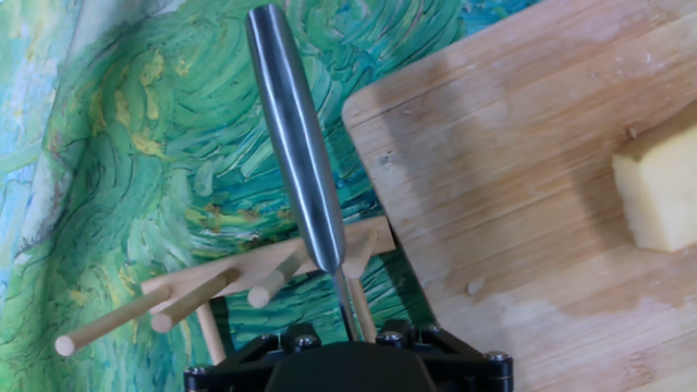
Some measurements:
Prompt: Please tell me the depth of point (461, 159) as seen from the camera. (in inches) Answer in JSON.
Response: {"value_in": 10.9}

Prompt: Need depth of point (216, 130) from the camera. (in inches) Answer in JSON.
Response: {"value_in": 12.0}

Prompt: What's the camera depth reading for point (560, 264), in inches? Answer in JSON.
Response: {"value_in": 10.9}

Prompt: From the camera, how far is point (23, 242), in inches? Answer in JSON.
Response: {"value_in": 11.6}

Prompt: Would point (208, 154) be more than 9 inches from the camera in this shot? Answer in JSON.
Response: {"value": true}

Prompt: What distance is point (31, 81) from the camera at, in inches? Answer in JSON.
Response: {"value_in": 12.3}

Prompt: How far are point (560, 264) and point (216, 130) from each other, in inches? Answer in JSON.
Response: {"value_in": 8.6}

